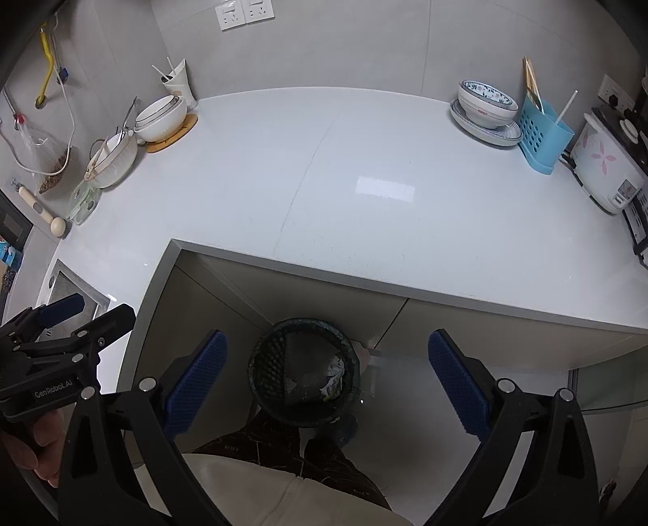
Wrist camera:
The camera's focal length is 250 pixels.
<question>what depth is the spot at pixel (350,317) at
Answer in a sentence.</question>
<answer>The spot at pixel (350,317) sits 22.4 in from the camera.</answer>
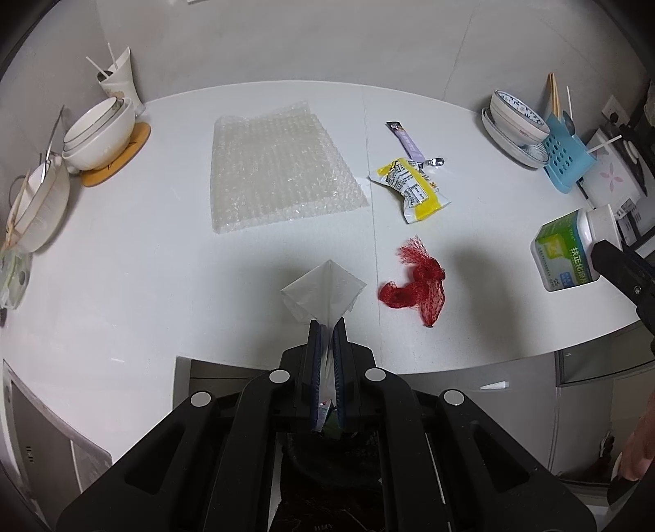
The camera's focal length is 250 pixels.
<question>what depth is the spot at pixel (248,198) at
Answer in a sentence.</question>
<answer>The spot at pixel (248,198) sits 11.5 in from the camera.</answer>
